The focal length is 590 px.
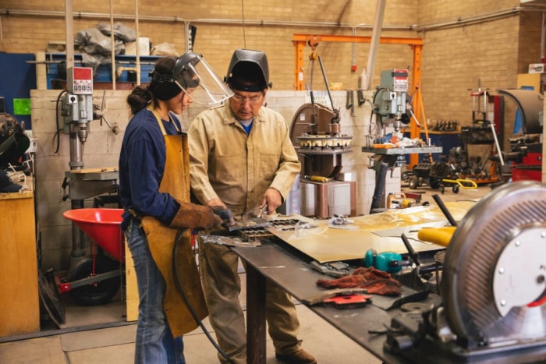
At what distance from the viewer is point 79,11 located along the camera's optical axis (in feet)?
30.2

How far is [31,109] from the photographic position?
14.7 ft

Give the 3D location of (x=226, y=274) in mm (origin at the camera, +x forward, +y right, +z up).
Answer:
(2789, -221, -441)

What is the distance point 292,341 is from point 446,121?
8.81 m

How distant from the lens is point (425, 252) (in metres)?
2.06

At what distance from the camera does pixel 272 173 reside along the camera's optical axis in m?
2.87

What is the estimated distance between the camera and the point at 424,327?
125cm

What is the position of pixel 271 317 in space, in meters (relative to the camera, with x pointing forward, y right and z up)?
(2.96, -0.01, -0.68)

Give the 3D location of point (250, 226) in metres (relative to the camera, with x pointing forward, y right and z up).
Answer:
(2.42, -0.09, -0.18)

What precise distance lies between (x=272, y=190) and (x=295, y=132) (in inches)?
110

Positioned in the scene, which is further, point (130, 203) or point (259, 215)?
point (259, 215)

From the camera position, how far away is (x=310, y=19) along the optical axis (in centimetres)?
1062

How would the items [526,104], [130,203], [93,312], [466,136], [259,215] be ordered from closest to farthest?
[130,203] < [259,215] < [93,312] < [526,104] < [466,136]

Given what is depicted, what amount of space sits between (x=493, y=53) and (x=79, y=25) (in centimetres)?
685

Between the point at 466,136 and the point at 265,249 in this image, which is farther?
the point at 466,136

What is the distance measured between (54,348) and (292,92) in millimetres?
3242

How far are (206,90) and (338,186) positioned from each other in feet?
9.51

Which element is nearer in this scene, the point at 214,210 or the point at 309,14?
the point at 214,210

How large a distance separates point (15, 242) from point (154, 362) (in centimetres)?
159

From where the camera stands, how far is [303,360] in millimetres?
2984

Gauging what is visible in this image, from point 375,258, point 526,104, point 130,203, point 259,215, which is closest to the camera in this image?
point 375,258

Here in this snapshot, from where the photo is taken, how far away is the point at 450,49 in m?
10.9

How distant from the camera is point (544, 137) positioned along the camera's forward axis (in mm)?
4852
